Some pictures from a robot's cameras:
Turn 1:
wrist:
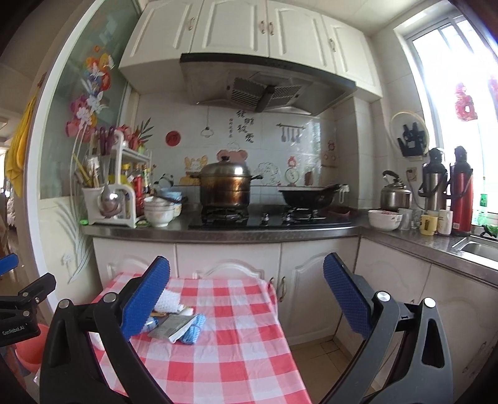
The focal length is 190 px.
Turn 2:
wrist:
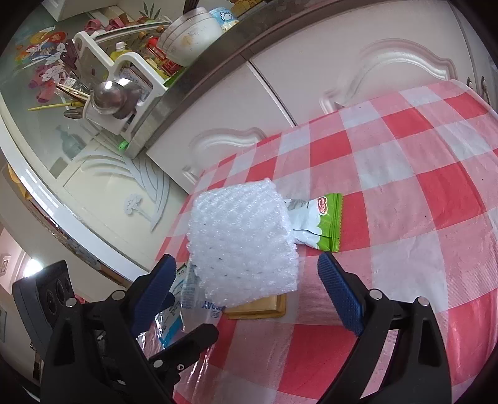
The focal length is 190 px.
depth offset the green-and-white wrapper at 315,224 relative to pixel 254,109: -6.7 inches
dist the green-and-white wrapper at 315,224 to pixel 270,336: 3.8 inches
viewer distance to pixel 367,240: 4.7 inches
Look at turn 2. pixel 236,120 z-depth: 13.4 inches
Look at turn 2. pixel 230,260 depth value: 4.2 inches
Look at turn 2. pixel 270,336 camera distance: 4.7 inches
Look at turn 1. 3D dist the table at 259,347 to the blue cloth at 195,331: 6.3 inches
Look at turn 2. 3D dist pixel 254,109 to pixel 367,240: 11.2 inches
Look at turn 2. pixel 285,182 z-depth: 9.0 inches
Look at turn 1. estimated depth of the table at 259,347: 13.9 inches
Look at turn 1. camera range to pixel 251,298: 22.3 inches
